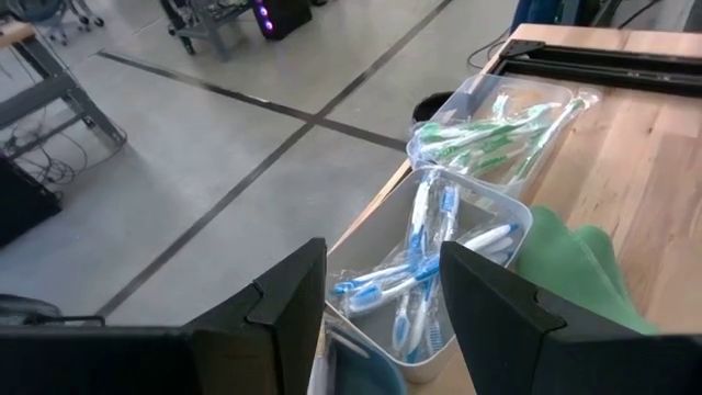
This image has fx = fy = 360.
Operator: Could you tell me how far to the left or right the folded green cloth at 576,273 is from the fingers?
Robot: right 21.2 centimetres
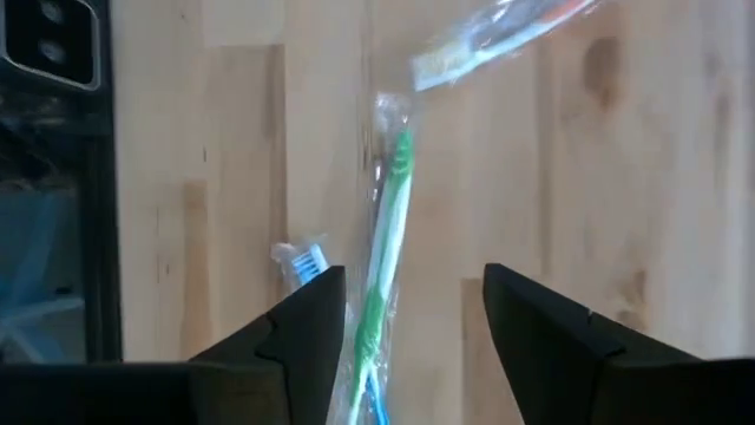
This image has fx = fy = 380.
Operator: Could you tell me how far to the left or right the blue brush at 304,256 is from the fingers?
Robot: left 5.1 centimetres
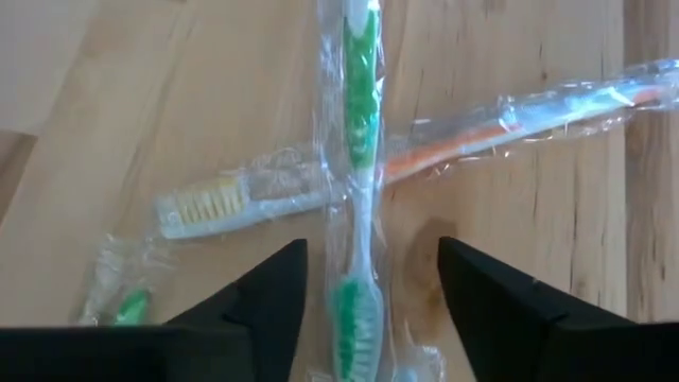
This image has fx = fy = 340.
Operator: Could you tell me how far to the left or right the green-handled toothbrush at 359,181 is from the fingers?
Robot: left 0.6 centimetres
